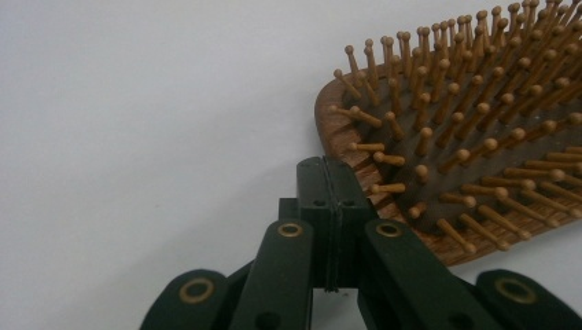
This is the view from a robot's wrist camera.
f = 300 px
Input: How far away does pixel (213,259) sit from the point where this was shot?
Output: 10.2 centimeters.
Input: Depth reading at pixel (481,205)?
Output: 8.6 centimeters.
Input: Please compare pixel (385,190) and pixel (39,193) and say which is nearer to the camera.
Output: Pixel (385,190).
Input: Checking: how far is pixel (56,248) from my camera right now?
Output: 10.4 centimeters.
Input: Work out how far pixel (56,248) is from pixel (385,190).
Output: 11.4 centimeters.
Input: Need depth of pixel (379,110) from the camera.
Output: 10.2 centimeters.
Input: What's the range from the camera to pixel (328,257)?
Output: 7.4 centimeters.
